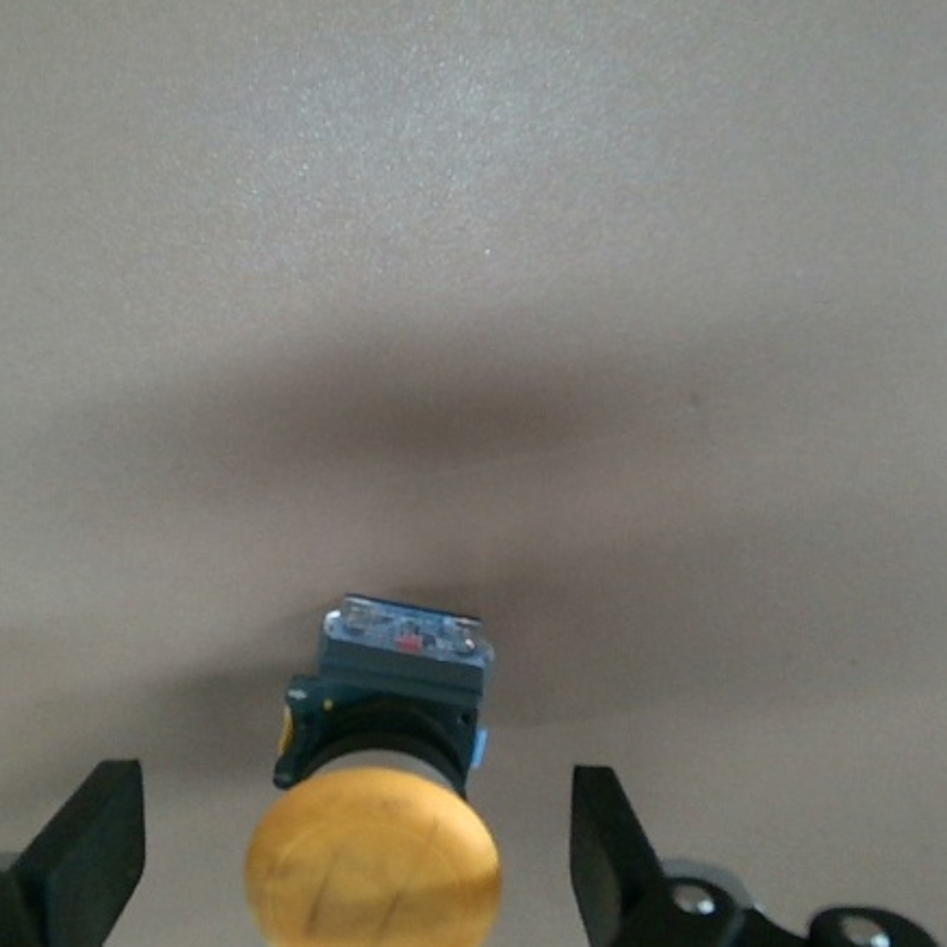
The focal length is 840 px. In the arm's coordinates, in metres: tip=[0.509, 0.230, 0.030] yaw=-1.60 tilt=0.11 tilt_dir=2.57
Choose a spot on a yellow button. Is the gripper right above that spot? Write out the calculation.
Yellow button: at (371, 889)
Going straight down, the gripper lands at: (364, 796)
Gap right in the picture ≈ 0.006 m
Gap up in the picture ≈ 0.010 m, ignoring height (the point only appears below the landing spot because of the viewpoint)
Picture right, in the arm's axes = (cos(yaw), sin(yaw)) = (cos(-1.60), sin(-1.60)) = (-0.029, -1.000)
Picture up, in the arm's axes = (-sin(yaw), cos(yaw)) = (1.000, -0.029)
Move = gap right × picture right + gap up × picture up = 0.006 × (-0.029, -1.000) + 0.010 × (1.000, -0.029) = (0.010, -0.006) m
New position = tip + move = (0.509, 0.230) + (0.010, -0.006) = (0.519, 0.224) m
Length of the move = √(0.010² + (-0.006)²) = 0.012 m
Lined up (within 0.02 m)? 0.012 < 0.02, so yes
